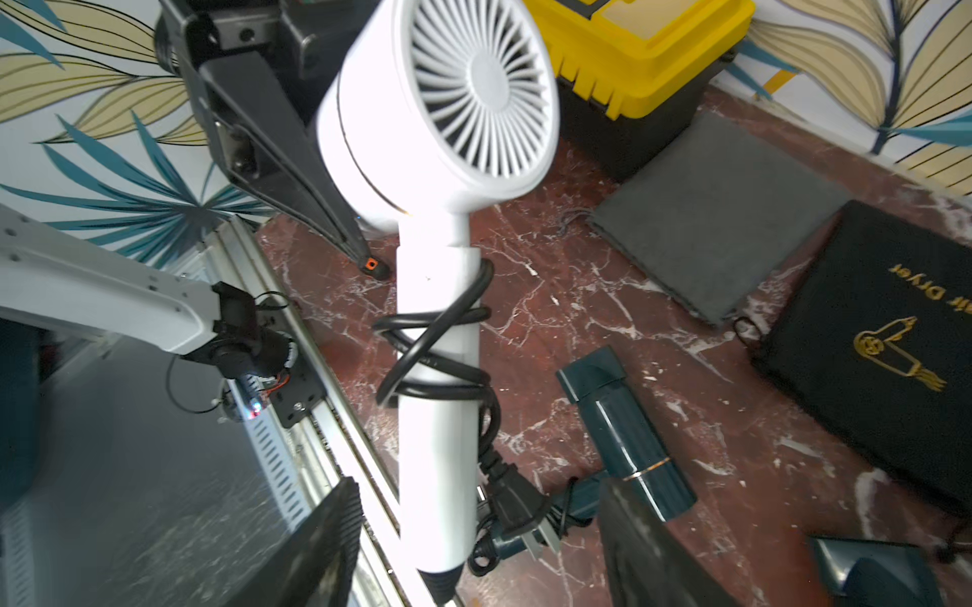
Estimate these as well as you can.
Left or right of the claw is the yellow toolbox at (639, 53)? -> right
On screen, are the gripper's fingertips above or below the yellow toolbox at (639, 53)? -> below
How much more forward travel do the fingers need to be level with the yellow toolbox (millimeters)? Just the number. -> 354
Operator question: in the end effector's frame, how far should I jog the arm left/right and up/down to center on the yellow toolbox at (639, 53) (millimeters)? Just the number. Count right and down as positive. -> (162, -141)
